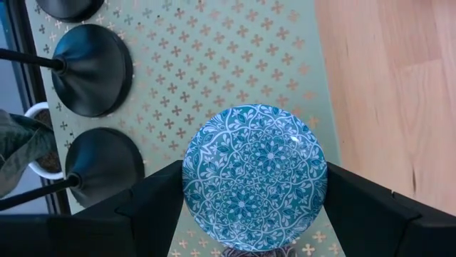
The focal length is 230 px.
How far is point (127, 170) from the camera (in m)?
0.16
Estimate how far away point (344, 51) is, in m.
0.26
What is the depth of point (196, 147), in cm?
9.7
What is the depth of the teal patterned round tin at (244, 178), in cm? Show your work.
True size ≈ 5.9 cm
Opposite edges: (183, 178), (326, 178)
Size in the image = 326 - 183 = 143 px
Depth = focal length × true size / size in the image = 230 × 5.9 / 143 = 9.5 cm
